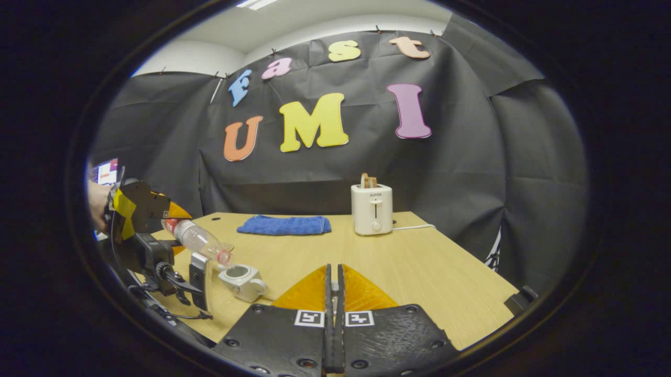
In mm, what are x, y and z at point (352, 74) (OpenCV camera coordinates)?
(81, -707, 664)

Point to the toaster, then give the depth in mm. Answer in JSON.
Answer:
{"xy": [371, 208], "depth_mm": 486}

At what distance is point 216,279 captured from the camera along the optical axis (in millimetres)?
231

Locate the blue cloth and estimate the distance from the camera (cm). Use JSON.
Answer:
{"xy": [284, 224], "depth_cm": 58.9}

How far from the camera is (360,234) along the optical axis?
20.31 inches

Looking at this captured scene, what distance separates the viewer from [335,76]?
0.693 m

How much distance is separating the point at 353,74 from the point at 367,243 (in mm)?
895

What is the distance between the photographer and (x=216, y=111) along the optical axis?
90.6cm

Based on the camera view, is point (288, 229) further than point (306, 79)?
No

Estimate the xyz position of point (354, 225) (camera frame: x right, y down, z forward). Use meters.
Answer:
(0.057, 0.122, 0.531)

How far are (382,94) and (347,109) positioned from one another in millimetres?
185

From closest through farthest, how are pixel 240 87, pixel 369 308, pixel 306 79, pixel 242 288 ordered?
pixel 369 308 < pixel 242 288 < pixel 306 79 < pixel 240 87

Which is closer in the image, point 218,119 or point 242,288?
point 242,288

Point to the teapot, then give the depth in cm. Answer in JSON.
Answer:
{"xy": [241, 280], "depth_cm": 17.9}

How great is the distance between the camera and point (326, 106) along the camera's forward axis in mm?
716

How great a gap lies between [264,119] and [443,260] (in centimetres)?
107.4

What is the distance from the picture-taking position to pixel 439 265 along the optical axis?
0.270 m

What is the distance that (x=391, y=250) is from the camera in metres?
0.385

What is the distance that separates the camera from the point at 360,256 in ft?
1.216

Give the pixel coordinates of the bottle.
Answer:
[199,240]

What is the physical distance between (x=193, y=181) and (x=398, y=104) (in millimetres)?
1342
